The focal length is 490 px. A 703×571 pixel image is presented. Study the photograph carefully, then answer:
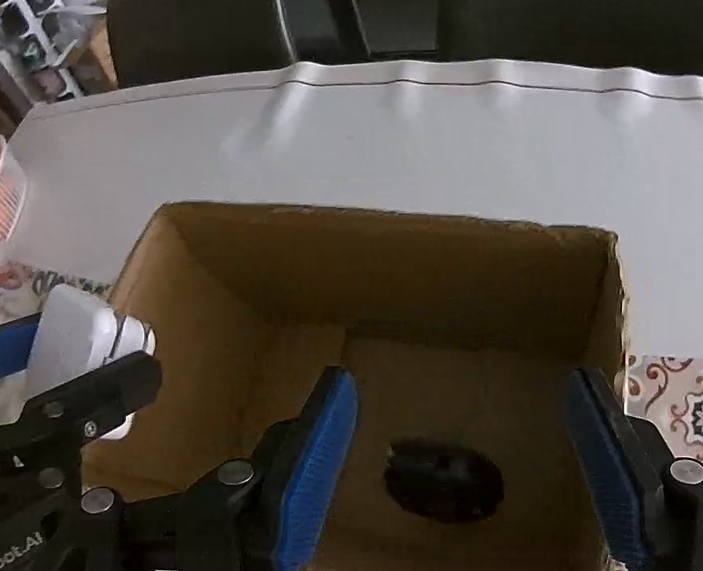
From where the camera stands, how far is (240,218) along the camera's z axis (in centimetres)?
24.0

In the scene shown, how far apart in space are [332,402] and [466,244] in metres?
0.117

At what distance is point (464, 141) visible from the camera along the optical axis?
415 millimetres

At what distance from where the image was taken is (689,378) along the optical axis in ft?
0.875

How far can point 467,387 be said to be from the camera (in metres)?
0.307

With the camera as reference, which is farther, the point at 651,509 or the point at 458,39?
the point at 458,39

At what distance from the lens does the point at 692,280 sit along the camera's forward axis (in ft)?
0.965

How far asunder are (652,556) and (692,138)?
0.418 m

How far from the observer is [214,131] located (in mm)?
531

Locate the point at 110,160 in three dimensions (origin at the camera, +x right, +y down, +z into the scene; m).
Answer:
(-0.322, -0.151, 0.577)

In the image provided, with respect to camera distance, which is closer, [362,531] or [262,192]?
[362,531]

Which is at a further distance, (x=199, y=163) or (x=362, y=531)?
(x=199, y=163)

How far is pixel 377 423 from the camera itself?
1.039 ft

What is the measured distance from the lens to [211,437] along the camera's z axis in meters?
0.312

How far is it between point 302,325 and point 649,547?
30.9cm

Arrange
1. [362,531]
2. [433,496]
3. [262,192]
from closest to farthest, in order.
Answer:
[433,496] → [362,531] → [262,192]

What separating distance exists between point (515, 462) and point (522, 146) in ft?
0.862

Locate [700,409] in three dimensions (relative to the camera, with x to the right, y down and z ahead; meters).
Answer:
(0.221, 0.087, 0.255)

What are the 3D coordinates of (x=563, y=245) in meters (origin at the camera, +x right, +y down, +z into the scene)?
(0.084, -0.016, 0.183)

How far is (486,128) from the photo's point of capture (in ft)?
1.360

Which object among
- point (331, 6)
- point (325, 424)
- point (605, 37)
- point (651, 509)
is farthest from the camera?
point (331, 6)

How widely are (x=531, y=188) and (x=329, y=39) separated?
1546 millimetres

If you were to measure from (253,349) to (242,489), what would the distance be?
0.280 meters
